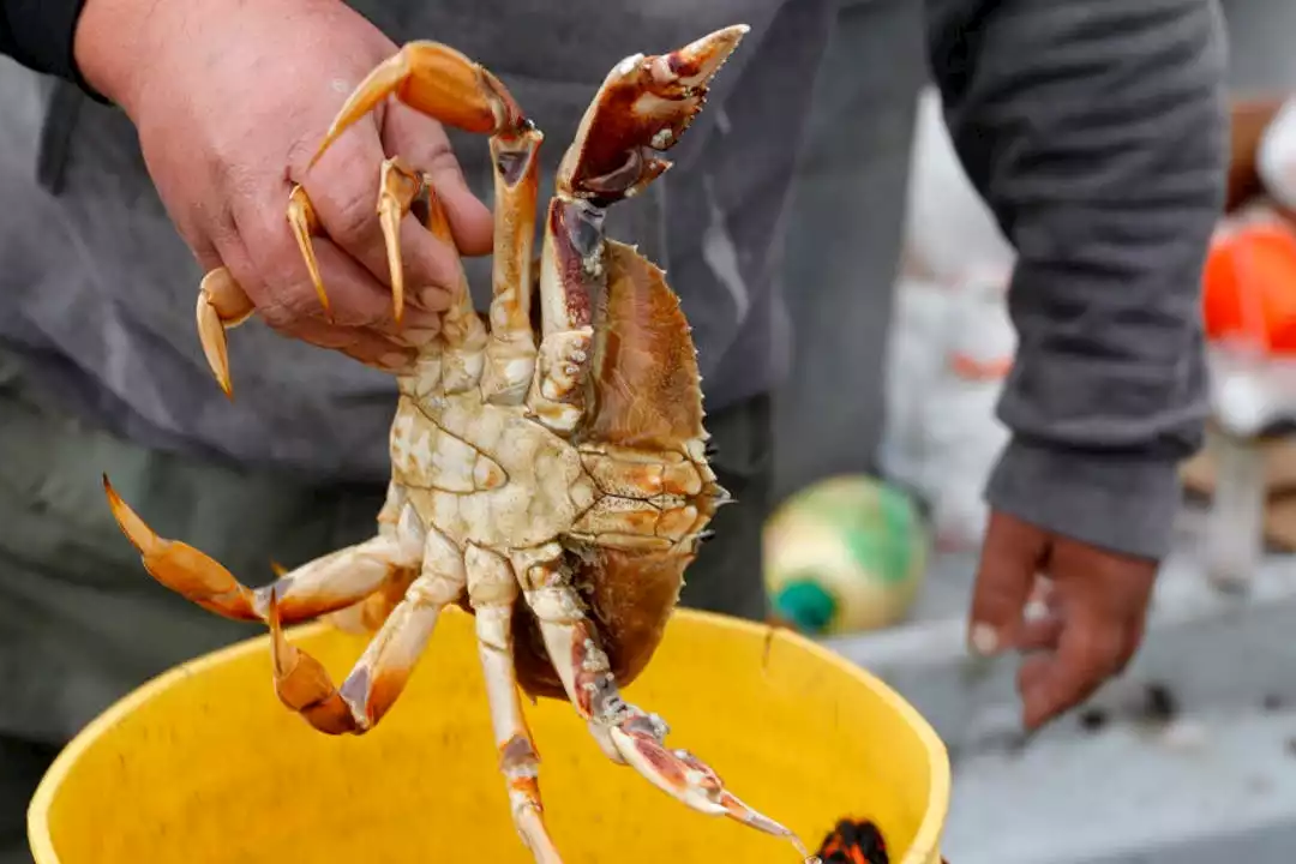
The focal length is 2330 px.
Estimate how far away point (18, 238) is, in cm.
108.1
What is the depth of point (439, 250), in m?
0.754
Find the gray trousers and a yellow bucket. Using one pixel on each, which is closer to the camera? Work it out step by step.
Gray trousers: at (61, 594), depth ≈ 112.3 cm
Yellow bucket: at (450, 778), depth ≈ 92.4 cm
Depths: 92.4 < 112.3
Closer: yellow bucket
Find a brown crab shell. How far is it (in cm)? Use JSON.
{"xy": [637, 421], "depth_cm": 79.4}
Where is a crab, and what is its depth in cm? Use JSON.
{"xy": [515, 443], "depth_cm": 79.4}
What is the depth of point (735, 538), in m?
1.161
